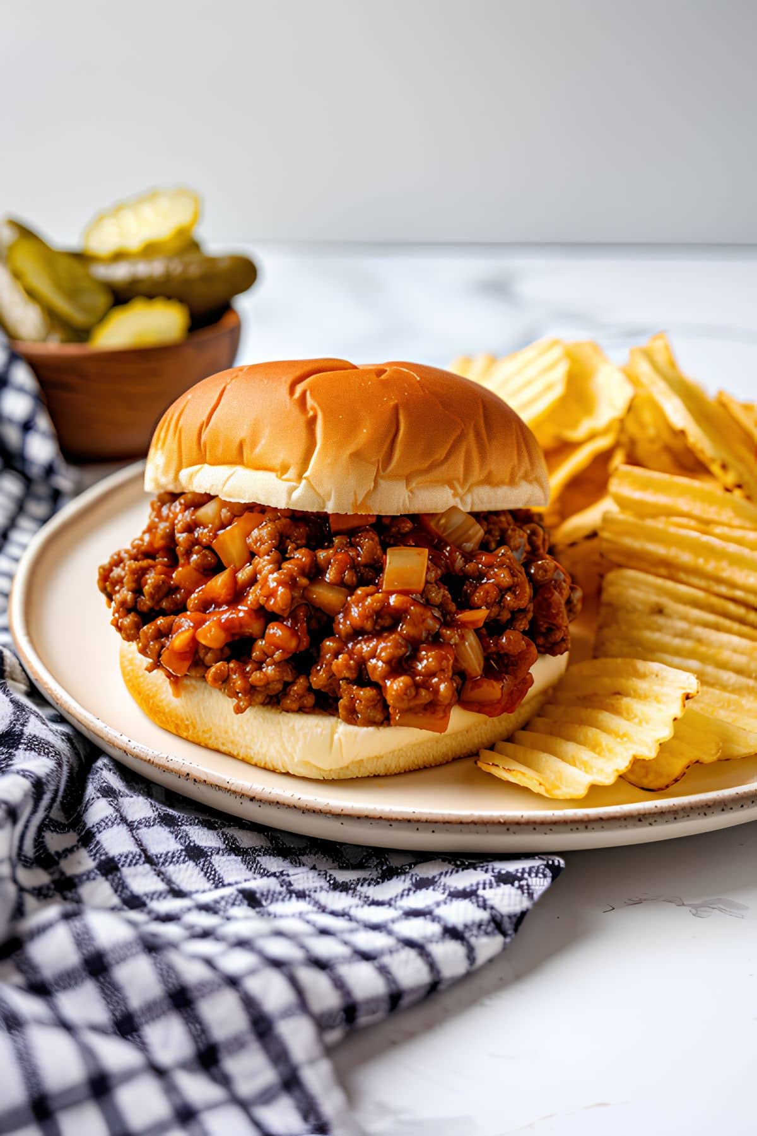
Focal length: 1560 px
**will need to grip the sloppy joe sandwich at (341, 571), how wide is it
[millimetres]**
121

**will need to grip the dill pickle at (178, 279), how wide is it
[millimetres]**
26

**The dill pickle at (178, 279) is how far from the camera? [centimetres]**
63.6

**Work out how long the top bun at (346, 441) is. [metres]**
0.101

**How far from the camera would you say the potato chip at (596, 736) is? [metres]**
0.388

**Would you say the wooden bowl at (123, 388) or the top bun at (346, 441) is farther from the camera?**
wooden bowl

